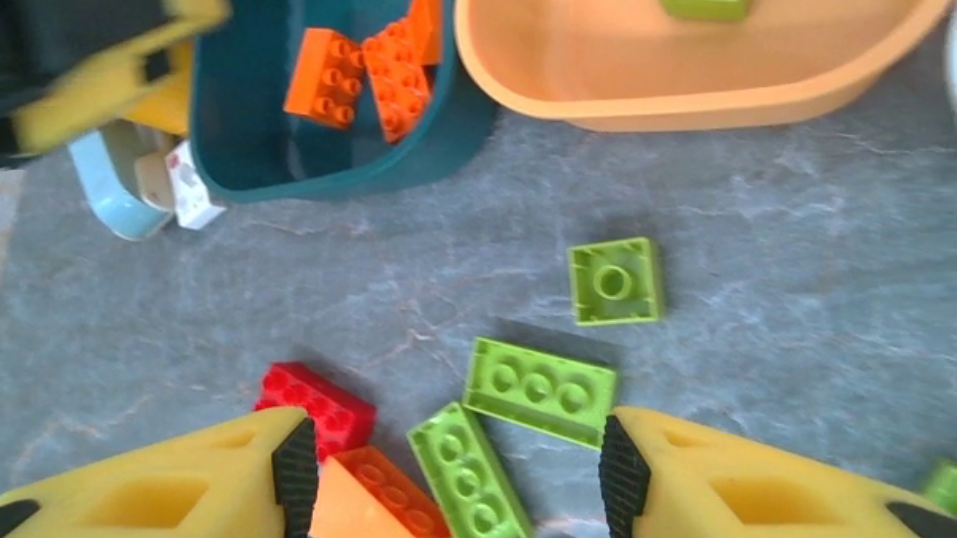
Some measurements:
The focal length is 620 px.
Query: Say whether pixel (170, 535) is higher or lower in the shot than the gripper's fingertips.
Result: lower
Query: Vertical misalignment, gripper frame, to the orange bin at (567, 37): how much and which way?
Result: 15 mm up
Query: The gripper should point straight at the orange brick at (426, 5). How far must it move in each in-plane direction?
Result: 15 mm to the left, then 26 mm up
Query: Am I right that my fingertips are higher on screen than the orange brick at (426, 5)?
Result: no
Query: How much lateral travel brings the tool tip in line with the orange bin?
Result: 52 mm to the right
